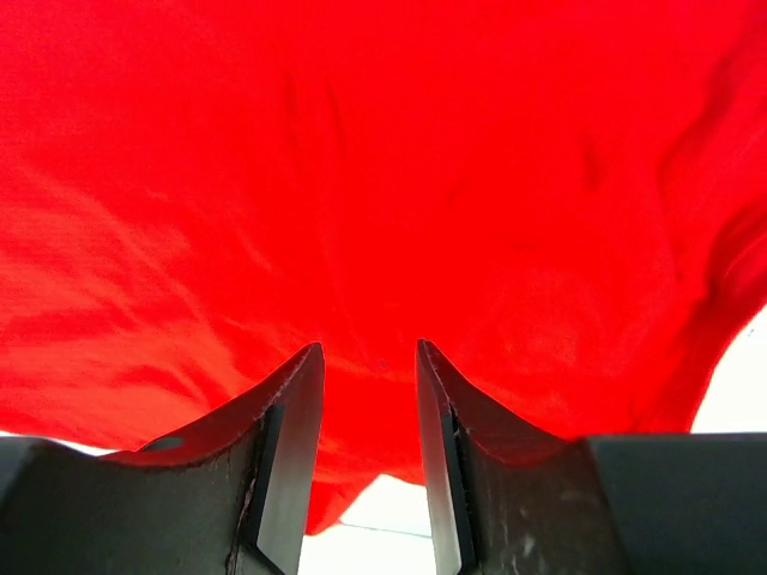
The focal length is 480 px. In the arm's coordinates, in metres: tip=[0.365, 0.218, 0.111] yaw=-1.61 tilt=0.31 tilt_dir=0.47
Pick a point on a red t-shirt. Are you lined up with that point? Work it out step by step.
Red t-shirt: at (360, 156)
Going straight down, the gripper lands at: (397, 247)
Offset right in the picture ≈ -0.015 m
Offset up in the picture ≈ 0.040 m
Picture right, in the arm's axes = (cos(yaw), sin(yaw)) = (cos(-1.61), sin(-1.61)) = (-0.039, -0.999)
Picture up, in the arm's axes = (-sin(yaw), cos(yaw)) = (0.999, -0.039)
Move = offset right × picture right + offset up × picture up = -0.015 × (-0.039, -0.999) + 0.040 × (0.999, -0.039) = (0.041, 0.013) m
Target = tip + move = (0.365, 0.218) + (0.041, 0.013) = (0.406, 0.231) m
Length of the move = √(0.041² + 0.013²) = 0.043 m
Lined up (within 0.02 m)? 0.043 ≥ 0.02, so no
